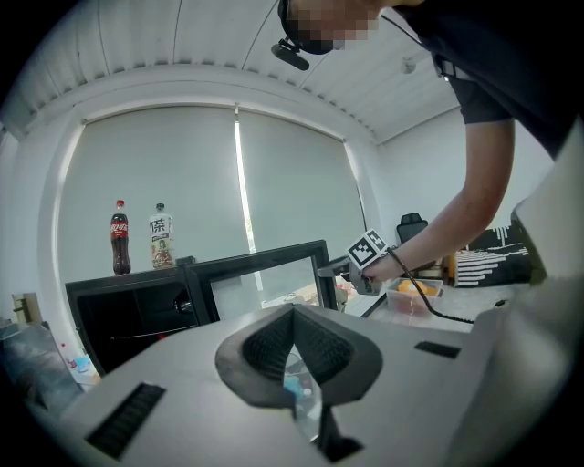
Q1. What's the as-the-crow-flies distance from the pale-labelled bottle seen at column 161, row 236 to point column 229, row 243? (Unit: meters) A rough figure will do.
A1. 0.65 meters

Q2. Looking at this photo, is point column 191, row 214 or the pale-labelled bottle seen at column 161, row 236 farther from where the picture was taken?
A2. point column 191, row 214

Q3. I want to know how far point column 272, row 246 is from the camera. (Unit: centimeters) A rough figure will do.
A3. 118 centimeters

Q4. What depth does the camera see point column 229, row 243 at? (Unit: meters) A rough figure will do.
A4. 1.01 meters

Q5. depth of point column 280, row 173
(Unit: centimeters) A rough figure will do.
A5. 131 centimeters

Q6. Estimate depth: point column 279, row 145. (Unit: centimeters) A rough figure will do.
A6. 136 centimeters

